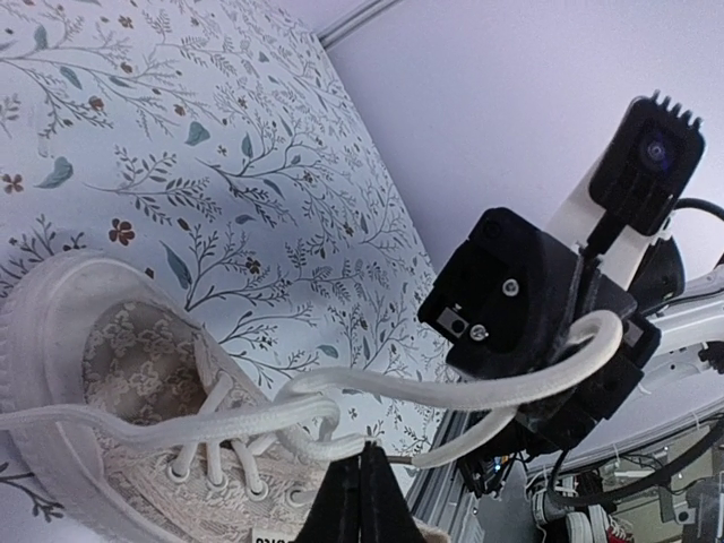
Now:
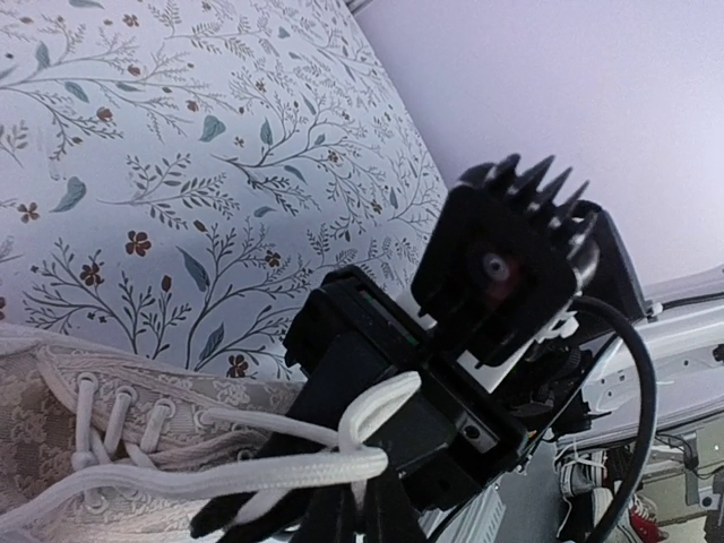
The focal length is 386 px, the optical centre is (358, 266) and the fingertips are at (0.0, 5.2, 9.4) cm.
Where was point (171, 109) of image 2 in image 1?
[159, 109]
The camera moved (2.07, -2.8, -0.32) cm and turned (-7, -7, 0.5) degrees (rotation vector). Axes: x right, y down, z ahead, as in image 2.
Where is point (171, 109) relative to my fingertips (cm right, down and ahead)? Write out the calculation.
Same point in image 1: (159, 109)
Lens distortion: large, but it mostly cancels out here
With the camera's turn undone = (159, 109) rotated by (7, 7, -0.5) degrees = (204, 63)
Disparity in y = 63 - 109 = -46 px
Pixels from centre = 63 - 266 = -203 px
Depth = (focal length * move down - pixels from centre * move ahead) / disparity = (386 * (-2.8) - (-203) * (-0.32)) / (-46) = (-1080.8 - 64.96) / (-46) = -1145.76 / (-46) = 24.9 cm
Right of the camera ~ -14.0 cm
Down from the camera ~ -11.7 cm
Offset = (right, down, depth) - fingertips = (-14.0, -11.7, 24.9) - (0.0, 5.2, 9.4) = (-14.0, -16.9, 15.5) cm
Between the fingers? no
